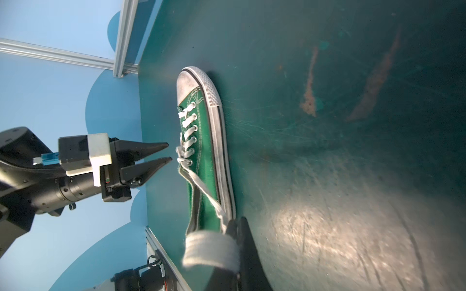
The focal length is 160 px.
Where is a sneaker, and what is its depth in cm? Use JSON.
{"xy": [203, 154], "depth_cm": 24.3}
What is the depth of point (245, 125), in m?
0.22
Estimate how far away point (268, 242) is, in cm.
19.5
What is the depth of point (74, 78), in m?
0.69
